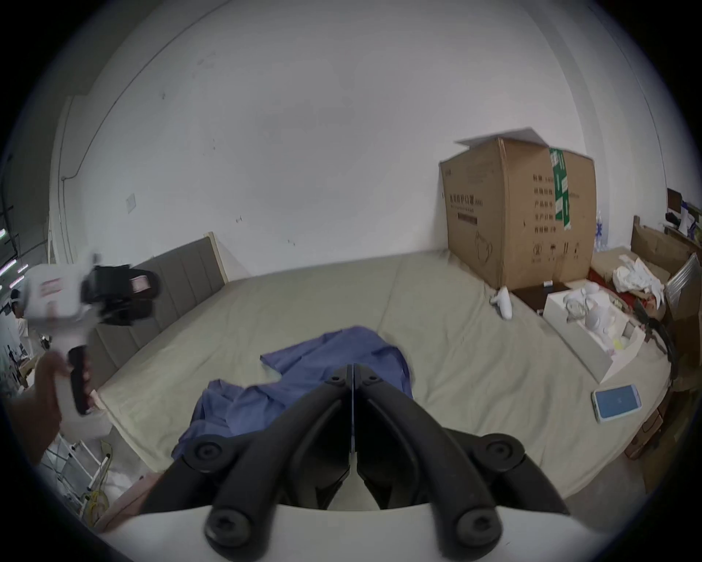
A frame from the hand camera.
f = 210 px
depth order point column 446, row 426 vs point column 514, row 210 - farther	Point column 514, row 210
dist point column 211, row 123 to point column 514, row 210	1.76 m
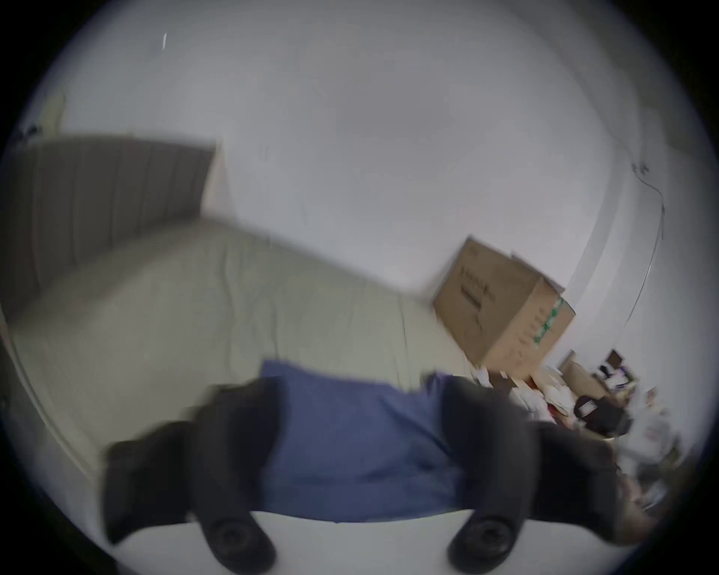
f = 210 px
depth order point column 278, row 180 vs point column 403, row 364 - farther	Point column 278, row 180
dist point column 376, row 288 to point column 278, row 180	0.80 m
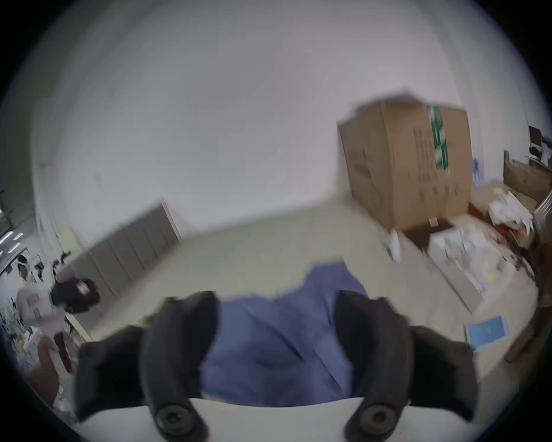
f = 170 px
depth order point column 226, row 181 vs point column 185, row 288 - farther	Point column 226, row 181
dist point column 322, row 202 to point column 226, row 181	0.72 m
